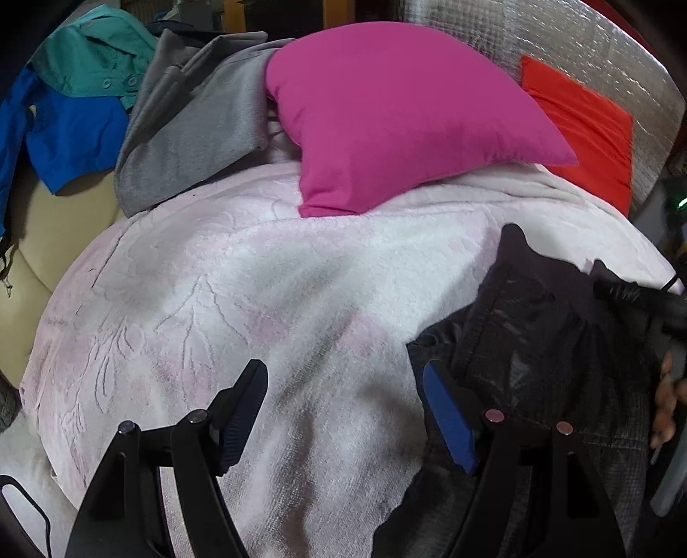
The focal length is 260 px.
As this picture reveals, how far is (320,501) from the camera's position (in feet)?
0.425

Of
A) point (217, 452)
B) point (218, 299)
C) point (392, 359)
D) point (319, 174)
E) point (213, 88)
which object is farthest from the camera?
point (213, 88)

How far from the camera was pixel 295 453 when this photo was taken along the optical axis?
5.87 inches

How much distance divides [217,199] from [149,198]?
0.416 feet

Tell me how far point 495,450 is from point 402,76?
365 mm

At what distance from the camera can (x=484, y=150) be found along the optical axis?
0.242 m

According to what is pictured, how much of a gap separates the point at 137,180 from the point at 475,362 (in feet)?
1.560

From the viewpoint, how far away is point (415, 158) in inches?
9.74

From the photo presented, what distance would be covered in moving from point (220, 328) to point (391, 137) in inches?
10.03

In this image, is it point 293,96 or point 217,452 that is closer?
point 217,452

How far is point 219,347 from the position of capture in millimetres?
198

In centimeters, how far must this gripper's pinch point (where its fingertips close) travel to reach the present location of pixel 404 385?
6.9

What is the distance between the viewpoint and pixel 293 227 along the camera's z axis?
0.891 feet

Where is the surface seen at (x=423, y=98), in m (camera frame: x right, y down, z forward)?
(0.093, -0.228, 0.235)

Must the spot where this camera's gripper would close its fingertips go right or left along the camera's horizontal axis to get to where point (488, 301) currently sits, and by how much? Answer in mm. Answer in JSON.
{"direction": "right", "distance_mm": 96}

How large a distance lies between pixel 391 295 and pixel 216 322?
15.3cm

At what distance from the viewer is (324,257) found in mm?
245

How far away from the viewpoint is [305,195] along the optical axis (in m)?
0.287

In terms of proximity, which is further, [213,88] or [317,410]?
[213,88]

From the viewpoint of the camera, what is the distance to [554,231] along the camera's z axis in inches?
10.43

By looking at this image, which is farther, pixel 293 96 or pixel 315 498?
pixel 293 96

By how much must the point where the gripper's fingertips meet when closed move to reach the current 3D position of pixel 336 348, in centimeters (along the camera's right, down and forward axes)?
(-0.4, 0.5, 6.2)

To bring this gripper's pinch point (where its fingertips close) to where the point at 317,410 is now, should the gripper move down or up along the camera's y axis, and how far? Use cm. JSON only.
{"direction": "down", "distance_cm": 4.4}

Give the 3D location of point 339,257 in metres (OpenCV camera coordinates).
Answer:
(-0.003, -0.034, 0.243)

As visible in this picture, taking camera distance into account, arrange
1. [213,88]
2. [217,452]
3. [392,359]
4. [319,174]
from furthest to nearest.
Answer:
[213,88], [319,174], [392,359], [217,452]

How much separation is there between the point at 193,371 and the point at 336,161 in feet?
0.838

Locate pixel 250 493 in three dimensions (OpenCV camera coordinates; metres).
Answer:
(-0.063, 0.135, 0.133)
